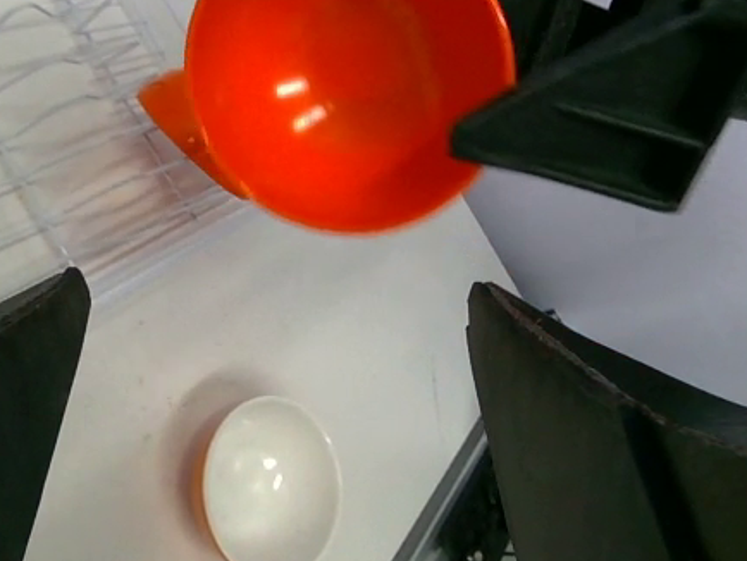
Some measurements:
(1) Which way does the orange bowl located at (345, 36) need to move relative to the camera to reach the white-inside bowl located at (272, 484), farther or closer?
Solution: Farther
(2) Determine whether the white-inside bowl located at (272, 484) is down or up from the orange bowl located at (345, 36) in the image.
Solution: Down
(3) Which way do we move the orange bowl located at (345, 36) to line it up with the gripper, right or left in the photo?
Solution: Left
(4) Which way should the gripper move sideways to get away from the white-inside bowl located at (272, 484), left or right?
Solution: Right
